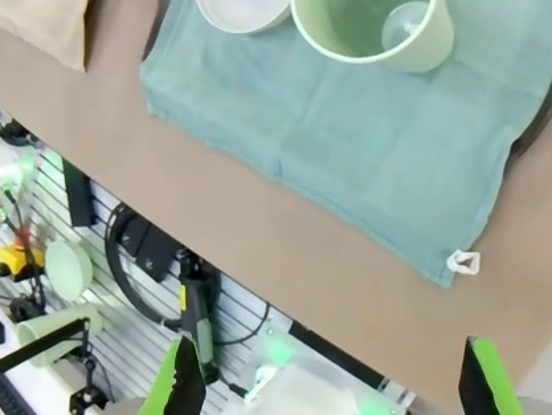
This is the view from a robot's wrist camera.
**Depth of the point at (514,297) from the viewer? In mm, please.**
388

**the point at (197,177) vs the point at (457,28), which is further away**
point at (197,177)

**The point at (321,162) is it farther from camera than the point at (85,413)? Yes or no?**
No

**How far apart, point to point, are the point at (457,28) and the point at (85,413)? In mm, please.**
947

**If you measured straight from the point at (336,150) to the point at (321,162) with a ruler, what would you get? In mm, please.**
18

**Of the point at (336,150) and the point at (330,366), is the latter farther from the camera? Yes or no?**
Yes

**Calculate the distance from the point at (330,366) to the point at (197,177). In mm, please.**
323

